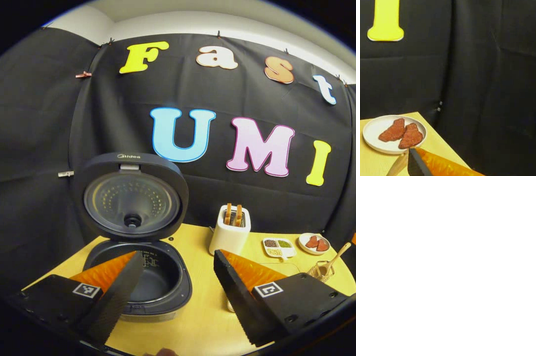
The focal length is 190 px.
Q1. Please give distance of point (x=411, y=121) from the plate at pixel (x=372, y=134). I need it in m. Tell me briefly.
A1. Best guess: 0.145 m.

Q2. What's the 3D distance point (x=365, y=40) to point (x=461, y=129)? I need it in m. Tell me briefly.
A2. About 0.729 m, straight-line.

Q3. I'd like to know how much farther point (x=455, y=83) is than point (x=411, y=121) from where the camera is. I need it in m. Tell me briefly.
A3. by 0.388 m

Q4. So which is further, the plate at pixel (x=372, y=134) or point (x=487, y=101)? Tell me briefly.
A4. Point (x=487, y=101) is further away.

Q5. How much farther into the scene does point (x=461, y=129) lie than point (x=365, y=40)? I need it in m. Tell me briefly.
A5. 0.372 m.

Q6. Along the viewing direction, how far away is point (x=360, y=157)? I need it in m. Tell me briefly.
A6. Somewhere near 0.444 m.

Q7. Calculate the distance from point (x=447, y=45) to point (x=487, y=101). I need it in m. Tell me briefly.
A7. It comes to 0.385 m.

